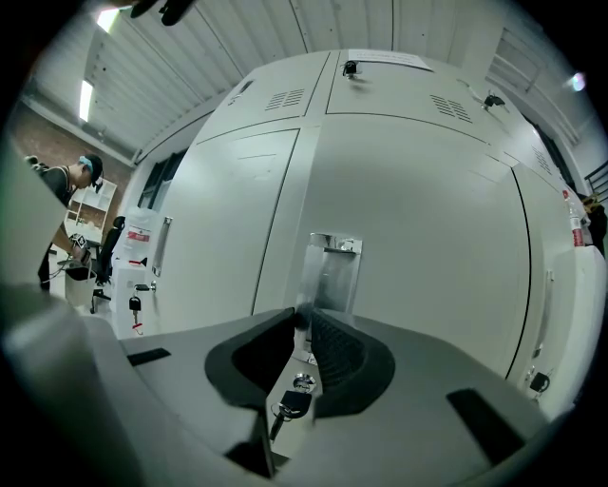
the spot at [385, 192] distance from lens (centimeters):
12
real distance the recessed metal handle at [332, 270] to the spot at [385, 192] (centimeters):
8
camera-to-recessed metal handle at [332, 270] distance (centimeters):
11
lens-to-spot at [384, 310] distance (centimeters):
9
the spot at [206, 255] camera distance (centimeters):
16
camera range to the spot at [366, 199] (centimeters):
12
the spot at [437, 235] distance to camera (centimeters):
10
